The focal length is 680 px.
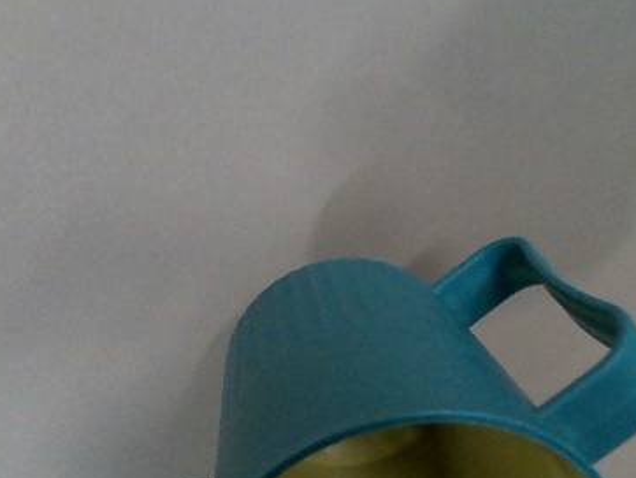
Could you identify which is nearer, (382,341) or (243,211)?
(382,341)

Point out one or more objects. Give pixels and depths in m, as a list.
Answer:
- teal cup (403,405): 0.119 m

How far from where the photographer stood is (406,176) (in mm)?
266

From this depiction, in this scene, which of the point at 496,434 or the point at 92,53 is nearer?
the point at 496,434

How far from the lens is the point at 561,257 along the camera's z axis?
0.920 ft

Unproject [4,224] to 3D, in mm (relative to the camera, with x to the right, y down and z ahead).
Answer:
(-122, -6, 255)

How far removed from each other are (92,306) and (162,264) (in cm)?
3.4

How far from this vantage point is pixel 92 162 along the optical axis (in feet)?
0.826

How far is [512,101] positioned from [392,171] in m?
0.050

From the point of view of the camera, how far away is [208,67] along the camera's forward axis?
0.807 ft

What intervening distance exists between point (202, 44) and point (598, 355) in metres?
0.202

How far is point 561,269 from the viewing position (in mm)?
281

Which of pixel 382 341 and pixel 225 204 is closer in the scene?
pixel 382 341

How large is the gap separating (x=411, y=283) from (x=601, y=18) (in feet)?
0.425

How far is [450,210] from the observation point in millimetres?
271

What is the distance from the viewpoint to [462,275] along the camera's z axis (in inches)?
8.45

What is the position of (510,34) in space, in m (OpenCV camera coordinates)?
(0.068, -0.073, 0.252)

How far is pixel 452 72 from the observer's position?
0.255 metres
